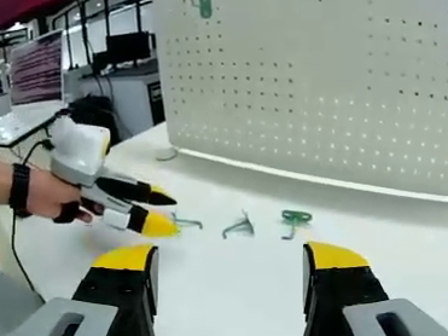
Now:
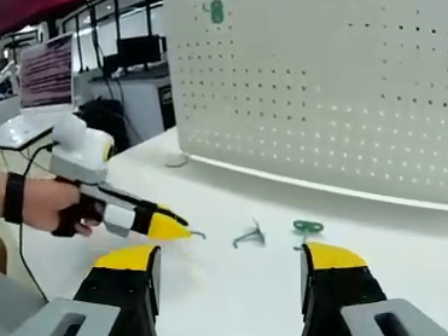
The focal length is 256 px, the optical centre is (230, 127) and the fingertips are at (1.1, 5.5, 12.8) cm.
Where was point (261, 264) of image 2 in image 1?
[251, 254]
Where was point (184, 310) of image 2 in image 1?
[176, 298]
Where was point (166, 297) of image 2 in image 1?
[163, 296]
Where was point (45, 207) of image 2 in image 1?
[48, 198]
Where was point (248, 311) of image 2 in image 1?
[239, 300]
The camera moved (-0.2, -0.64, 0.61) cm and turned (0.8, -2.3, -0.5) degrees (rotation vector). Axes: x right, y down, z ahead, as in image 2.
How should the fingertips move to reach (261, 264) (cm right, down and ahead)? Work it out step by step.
Match in image 1: (251, 254)
Lens distortion: too large to triangulate
Depth ≈ 28.7 cm
Right of the camera ≈ 3.9 cm
Down from the camera ≈ 17.1 cm
From the fingertips = (right, down, depth) − fingertips = (3.9, 17.1, 28.7) − (1.1, 5.5, 12.8) = (2.8, 11.6, 15.9) cm
Between the fingers? no
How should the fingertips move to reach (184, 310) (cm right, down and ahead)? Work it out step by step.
Match in image 1: (176, 298)
Lens distortion: too large to triangulate
Depth ≈ 22.6 cm
Right of the camera ≈ -5.1 cm
Down from the camera ≈ 20.1 cm
From the fingertips = (right, down, depth) − fingertips = (-5.1, 20.1, 22.6) − (1.1, 5.5, 12.8) = (-6.2, 14.6, 9.8) cm
Between the fingers? no
